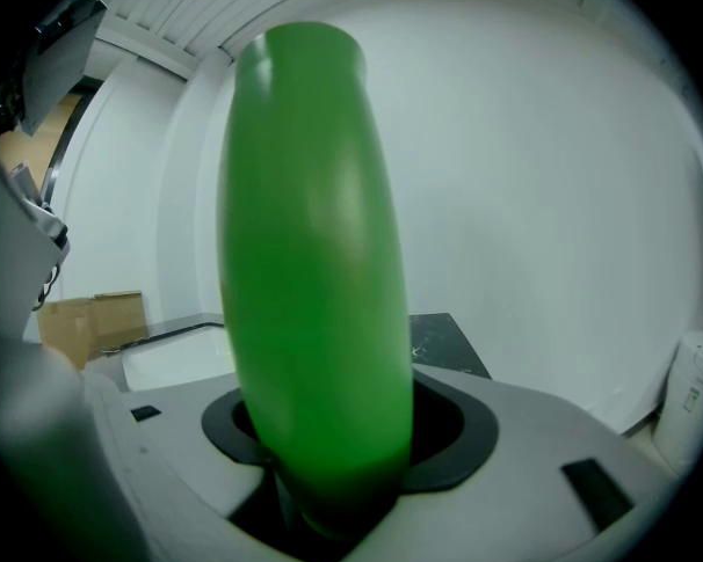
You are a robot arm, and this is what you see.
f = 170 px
Query: How far back from the lens is the bottle near (312, 272)?
[A] 2.9cm
[B] 9.6cm
[C] 4.3cm
[D] 6.4cm
Result: C
Query: In this picture, how far from the camera is the surface at (195, 224)?
[A] 67.9cm
[B] 44.9cm
Result: A
Query: Tell me if the surface at (421, 315) is nearer to the camera than 60cm.
[A] No
[B] Yes
Result: B
Query: please estimate depth for the surface at (202, 352)
[A] 15.8cm
[B] 31.0cm
Result: B
Query: Give an estimate of the distance between the surface at (432, 313) and the bottle near (312, 272).
[A] 76.8cm
[B] 38.7cm
Result: B
